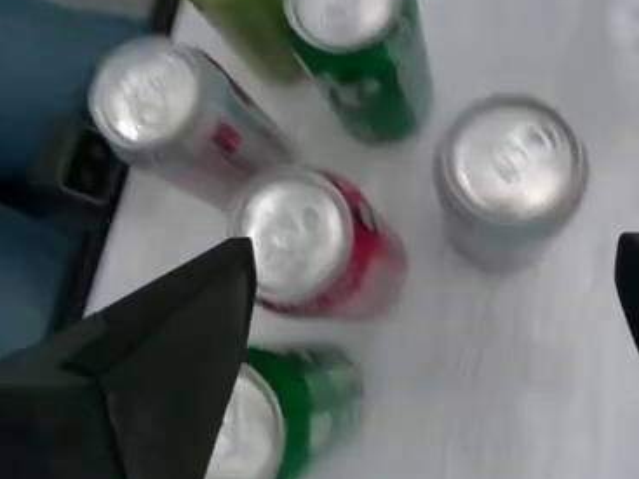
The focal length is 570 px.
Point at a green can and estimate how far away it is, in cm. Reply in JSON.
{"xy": [350, 6], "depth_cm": 25.7}
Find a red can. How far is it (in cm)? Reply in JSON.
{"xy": [331, 260], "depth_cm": 22.7}
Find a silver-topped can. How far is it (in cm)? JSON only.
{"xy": [511, 157], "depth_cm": 22.8}
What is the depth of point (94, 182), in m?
0.36
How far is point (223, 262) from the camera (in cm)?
9.3
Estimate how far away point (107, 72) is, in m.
0.27
